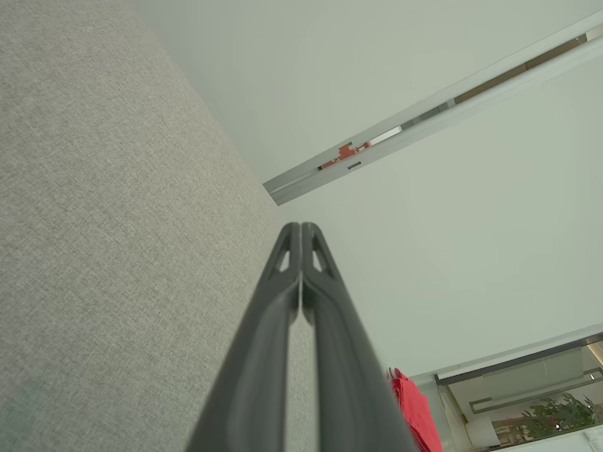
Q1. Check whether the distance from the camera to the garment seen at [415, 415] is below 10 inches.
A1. no

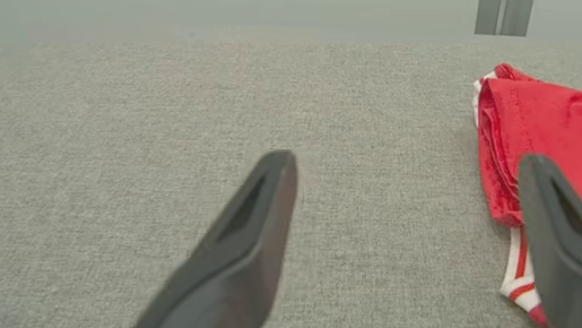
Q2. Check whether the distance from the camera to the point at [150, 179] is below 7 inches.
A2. no

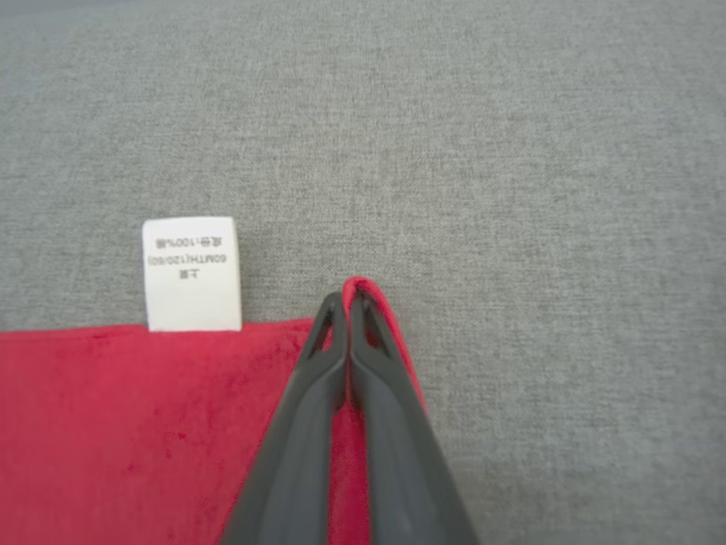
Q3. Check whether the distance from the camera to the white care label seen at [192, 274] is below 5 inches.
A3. yes

